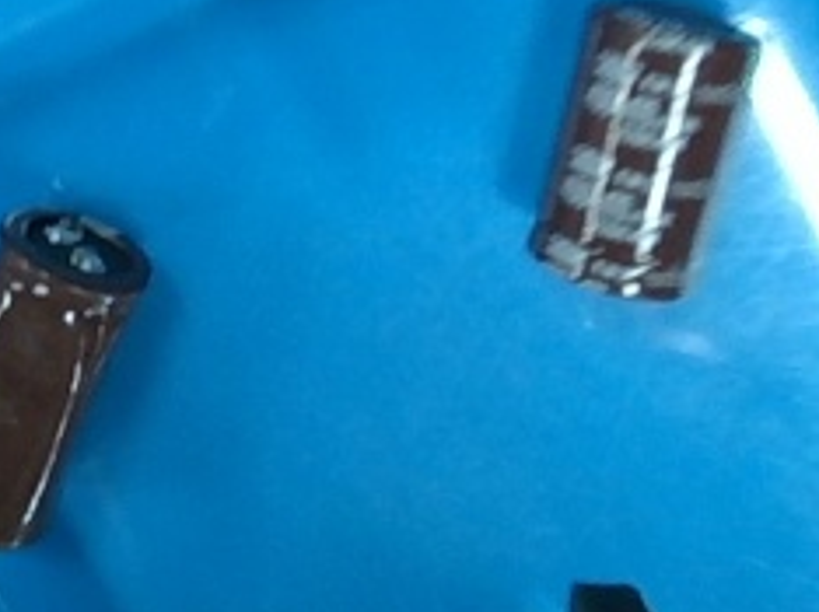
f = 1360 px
Measured side to side, is the ridged black block larger than 5 centimetres? Answer yes or no.
=> no
how long is the ridged black block actually, not in the image
Roughly is fine.
=> 5 centimetres
